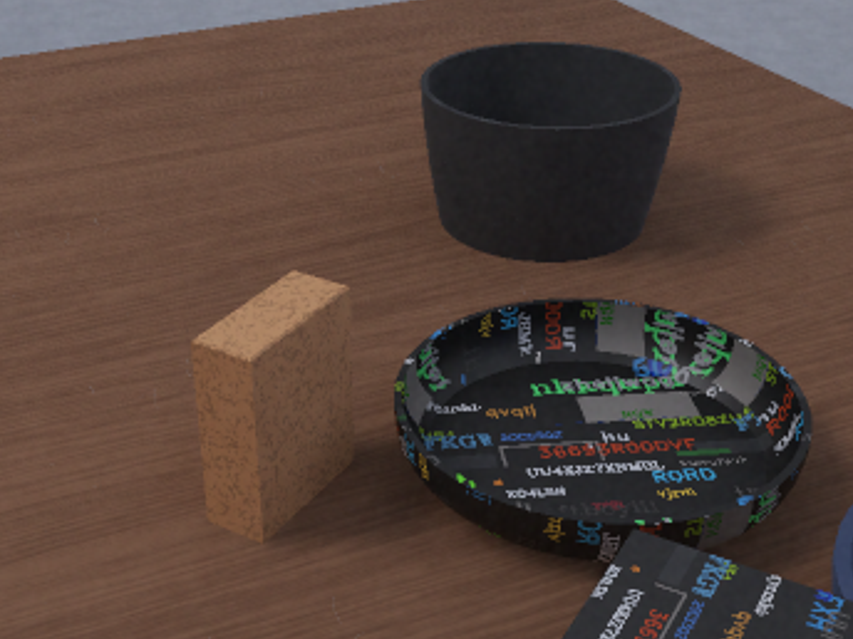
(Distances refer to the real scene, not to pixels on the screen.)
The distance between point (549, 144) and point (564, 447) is 5.9 inches.
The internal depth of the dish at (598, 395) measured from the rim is 0.9 inches.
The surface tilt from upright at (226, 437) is 0 deg.
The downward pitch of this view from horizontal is 30 deg.
